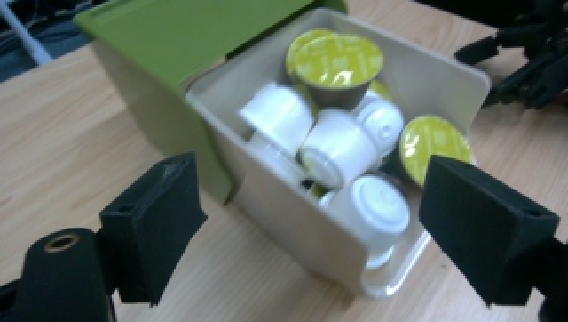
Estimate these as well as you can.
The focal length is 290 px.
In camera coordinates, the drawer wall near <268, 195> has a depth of 0.166 m.
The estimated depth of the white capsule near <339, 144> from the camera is 0.171 m.
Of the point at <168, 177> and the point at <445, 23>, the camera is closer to the point at <168, 177>.
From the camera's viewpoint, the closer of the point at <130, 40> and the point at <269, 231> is the point at <130, 40>.
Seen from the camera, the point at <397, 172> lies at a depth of 0.203 m.
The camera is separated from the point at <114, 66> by 0.206 m.
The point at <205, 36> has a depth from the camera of 0.184 m.
